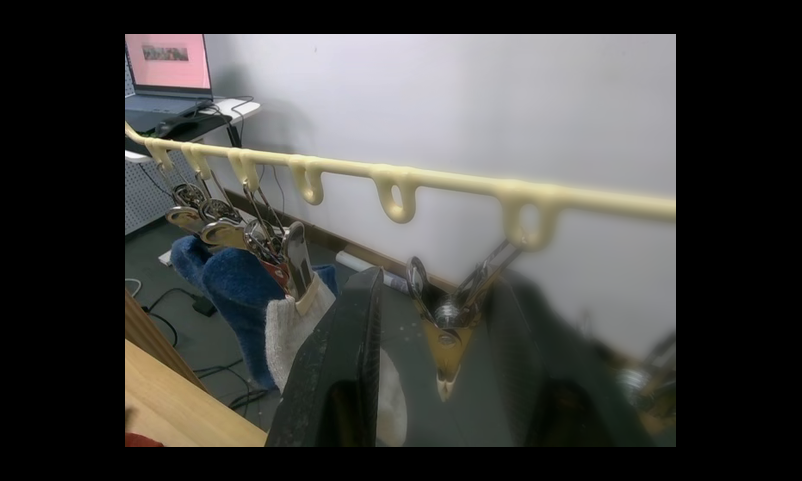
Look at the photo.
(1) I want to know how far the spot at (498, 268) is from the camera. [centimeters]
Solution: 9.8 cm
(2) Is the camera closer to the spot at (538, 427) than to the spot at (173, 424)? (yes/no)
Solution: yes
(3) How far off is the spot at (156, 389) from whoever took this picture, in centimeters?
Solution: 31.9 cm
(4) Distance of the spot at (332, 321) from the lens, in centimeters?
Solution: 7.3 cm
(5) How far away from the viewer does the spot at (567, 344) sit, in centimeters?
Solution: 6.6 cm
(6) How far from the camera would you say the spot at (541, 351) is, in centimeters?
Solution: 6.4 cm
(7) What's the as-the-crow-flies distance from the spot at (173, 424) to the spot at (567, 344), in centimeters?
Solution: 36.1 cm
